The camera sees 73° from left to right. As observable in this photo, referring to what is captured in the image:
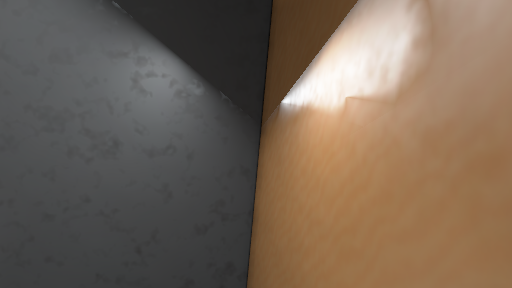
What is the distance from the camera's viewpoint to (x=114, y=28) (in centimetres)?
111.4

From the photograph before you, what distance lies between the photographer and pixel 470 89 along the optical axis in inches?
13.59

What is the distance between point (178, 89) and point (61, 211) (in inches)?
21.88

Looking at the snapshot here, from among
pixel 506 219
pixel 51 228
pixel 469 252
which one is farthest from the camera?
pixel 51 228

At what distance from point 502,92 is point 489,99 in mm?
14

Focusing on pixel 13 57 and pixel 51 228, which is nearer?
pixel 13 57

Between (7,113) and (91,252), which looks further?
(91,252)

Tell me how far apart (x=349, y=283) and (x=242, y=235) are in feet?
2.464

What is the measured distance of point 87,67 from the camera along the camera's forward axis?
1109mm

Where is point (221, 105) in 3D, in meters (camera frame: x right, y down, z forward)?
(-0.121, -0.135, 1.207)

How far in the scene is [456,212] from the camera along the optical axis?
35.1cm

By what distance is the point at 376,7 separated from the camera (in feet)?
1.747

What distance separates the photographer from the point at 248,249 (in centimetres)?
127.8

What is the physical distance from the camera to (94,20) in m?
1.100

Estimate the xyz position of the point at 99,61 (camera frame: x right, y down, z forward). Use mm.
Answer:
(-506, -267, 1114)

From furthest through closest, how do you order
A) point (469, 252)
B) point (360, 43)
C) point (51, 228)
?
point (51, 228) > point (360, 43) > point (469, 252)

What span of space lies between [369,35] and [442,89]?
0.200m

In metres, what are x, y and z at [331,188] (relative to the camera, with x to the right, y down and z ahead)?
(0.141, 0.083, 0.643)

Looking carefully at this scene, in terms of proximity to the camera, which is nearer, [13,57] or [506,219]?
[506,219]

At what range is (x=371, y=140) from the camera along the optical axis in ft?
1.703

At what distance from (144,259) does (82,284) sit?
215mm

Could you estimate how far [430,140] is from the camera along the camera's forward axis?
0.396 meters

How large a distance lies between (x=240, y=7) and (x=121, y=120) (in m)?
0.557
